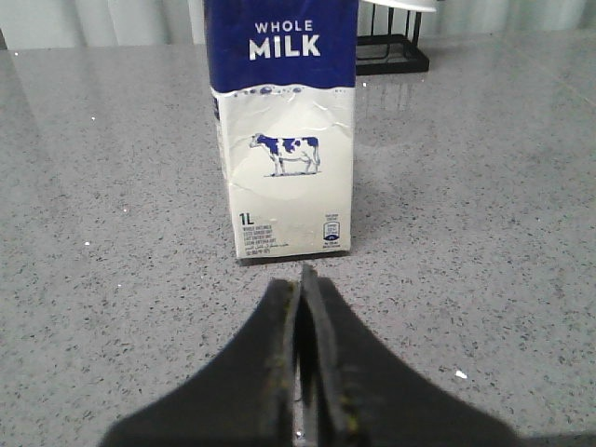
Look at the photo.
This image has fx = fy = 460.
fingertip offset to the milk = 0.01 m to the left; 0.02 m up; 0.15 m forward.
